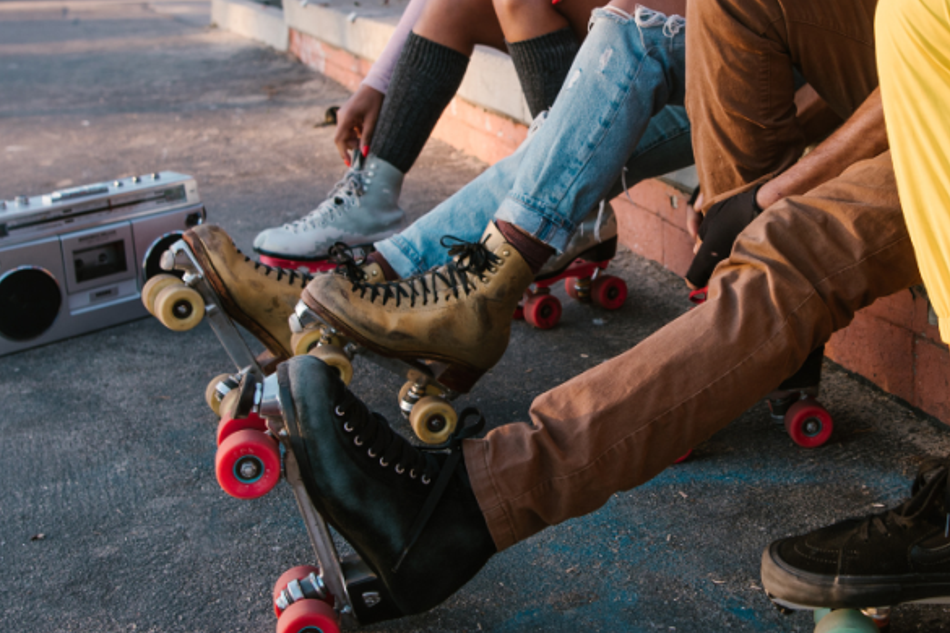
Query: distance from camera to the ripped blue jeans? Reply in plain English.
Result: The depth of the ripped blue jeans is 1.5 metres.
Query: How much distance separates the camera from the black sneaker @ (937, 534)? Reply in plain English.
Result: The camera sees the black sneaker @ (937, 534) at a depth of 1.2 metres.
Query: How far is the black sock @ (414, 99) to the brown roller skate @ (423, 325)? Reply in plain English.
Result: In the real scene, the black sock @ (414, 99) and the brown roller skate @ (423, 325) are separated by 0.5 metres, point to point.
